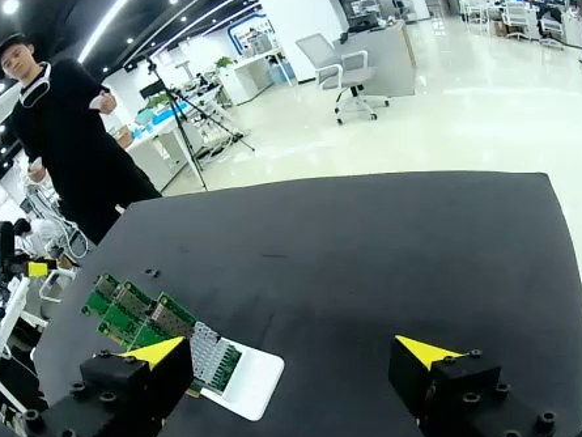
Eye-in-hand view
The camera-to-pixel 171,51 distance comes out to 16.1 ft.
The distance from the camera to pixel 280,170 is 7.7 ft.
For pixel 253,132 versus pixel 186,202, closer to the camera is pixel 186,202.
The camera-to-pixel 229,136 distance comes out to 11.5 ft.
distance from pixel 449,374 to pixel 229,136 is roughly 12.2 ft
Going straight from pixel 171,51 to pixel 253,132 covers 12.3 ft.
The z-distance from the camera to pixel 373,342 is 0.8 ft.
